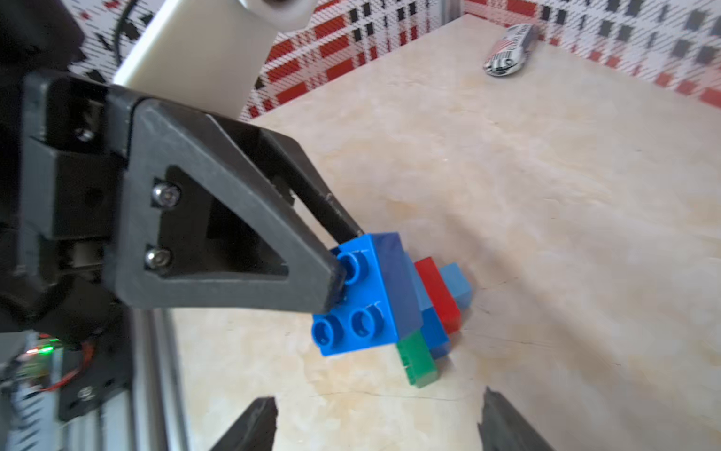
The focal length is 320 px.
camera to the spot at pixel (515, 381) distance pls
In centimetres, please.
25.9 cm.

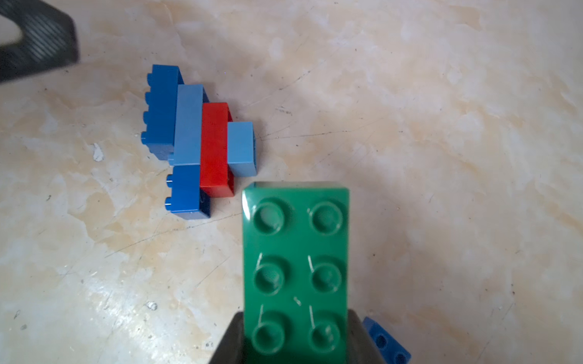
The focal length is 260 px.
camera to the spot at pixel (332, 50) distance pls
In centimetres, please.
26.4 cm.

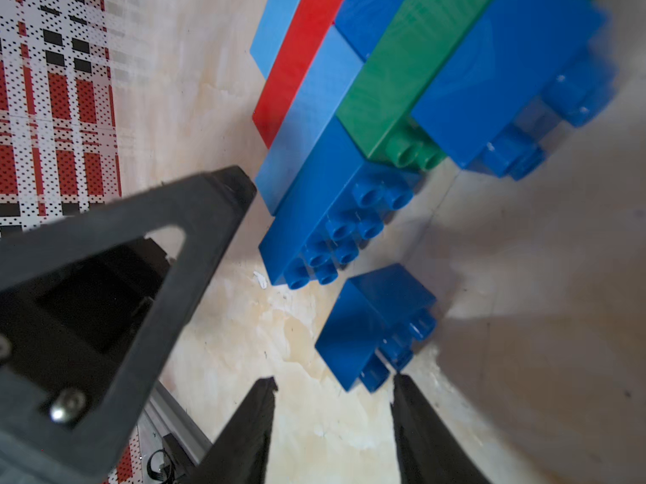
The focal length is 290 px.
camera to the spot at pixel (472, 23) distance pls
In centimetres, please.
6.1 cm.

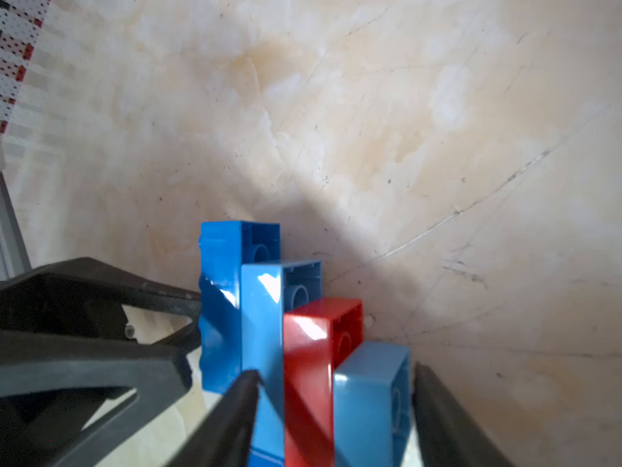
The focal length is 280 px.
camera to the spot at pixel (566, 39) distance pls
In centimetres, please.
9.0 cm.

